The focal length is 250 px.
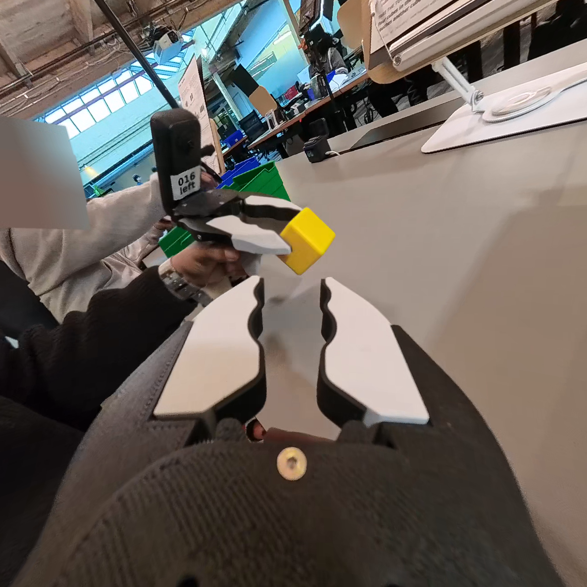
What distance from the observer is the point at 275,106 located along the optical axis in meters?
2.479

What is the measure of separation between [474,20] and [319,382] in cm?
41.4

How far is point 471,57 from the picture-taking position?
59.17 inches

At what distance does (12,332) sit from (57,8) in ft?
18.714

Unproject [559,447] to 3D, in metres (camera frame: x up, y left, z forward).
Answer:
(-0.077, -0.134, 0.124)

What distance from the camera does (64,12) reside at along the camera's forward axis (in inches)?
148.16

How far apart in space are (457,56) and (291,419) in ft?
9.122

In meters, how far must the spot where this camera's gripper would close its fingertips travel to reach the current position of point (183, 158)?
0.199

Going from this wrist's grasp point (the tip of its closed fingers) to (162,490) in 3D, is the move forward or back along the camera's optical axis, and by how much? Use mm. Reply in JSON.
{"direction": "back", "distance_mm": 99}

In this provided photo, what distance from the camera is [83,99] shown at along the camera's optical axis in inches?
194.84

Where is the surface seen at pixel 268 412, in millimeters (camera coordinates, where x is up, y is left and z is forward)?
(-110, 23, 228)

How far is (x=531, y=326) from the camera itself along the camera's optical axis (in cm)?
16.6

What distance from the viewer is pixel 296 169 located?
81.6 cm

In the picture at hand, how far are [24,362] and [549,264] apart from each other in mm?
534

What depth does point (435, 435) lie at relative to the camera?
0.196ft

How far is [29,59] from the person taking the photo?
404.5 cm

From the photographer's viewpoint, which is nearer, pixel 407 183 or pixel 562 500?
pixel 562 500

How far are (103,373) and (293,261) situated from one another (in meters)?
0.288

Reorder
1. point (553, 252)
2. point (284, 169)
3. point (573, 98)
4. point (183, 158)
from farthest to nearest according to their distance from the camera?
point (284, 169), point (573, 98), point (183, 158), point (553, 252)

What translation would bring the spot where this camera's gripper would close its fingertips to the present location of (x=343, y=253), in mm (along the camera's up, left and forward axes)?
(49, -71, 198)

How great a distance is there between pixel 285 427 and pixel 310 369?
0.178 feet

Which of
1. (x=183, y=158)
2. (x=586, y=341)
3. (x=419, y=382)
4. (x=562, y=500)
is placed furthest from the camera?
(x=183, y=158)

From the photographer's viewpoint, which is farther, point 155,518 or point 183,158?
point 183,158

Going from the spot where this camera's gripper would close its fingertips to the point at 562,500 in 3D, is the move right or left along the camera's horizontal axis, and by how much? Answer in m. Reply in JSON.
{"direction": "right", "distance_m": 0.124}

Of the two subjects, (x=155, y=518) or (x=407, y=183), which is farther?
(x=407, y=183)

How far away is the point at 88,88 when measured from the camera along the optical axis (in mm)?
4665

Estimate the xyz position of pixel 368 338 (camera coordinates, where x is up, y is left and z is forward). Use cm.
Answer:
(-1.6, -2.7, 8.8)
